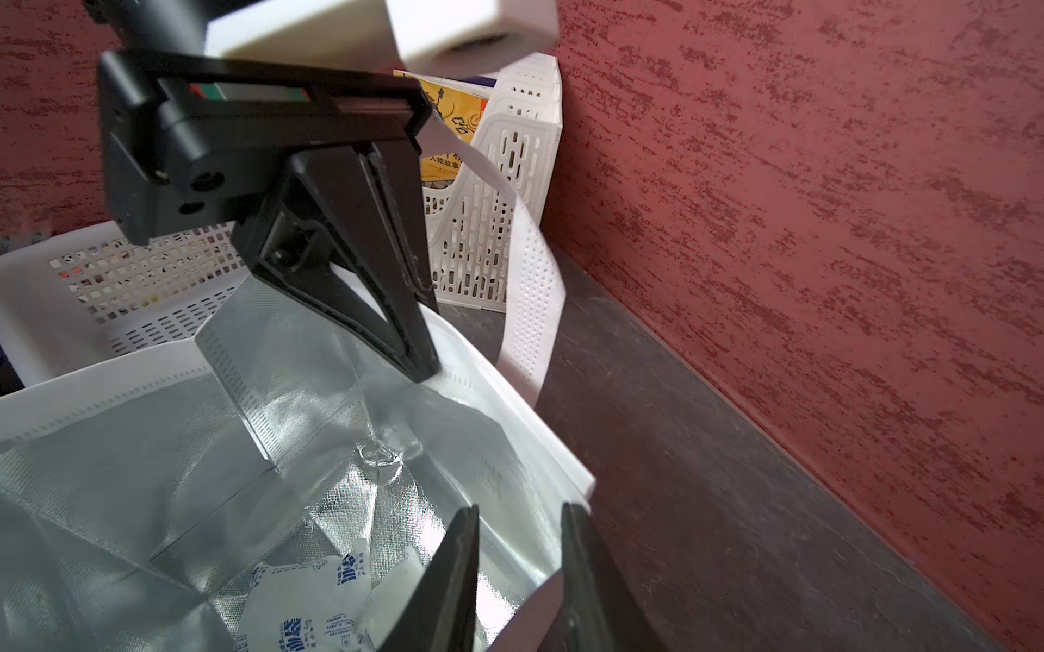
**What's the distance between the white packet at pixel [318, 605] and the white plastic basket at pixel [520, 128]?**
45 centimetres

